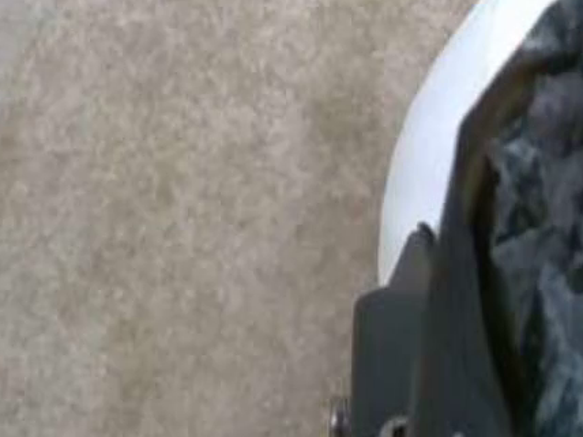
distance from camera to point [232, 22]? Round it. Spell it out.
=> seventeen inches
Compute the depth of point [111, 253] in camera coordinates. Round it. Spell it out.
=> fourteen inches
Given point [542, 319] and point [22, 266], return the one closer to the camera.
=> point [542, 319]
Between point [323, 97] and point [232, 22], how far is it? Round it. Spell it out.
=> three inches
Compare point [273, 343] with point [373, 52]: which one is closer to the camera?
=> point [273, 343]
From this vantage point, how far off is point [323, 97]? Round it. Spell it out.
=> sixteen inches
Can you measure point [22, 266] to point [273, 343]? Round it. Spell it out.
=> five inches
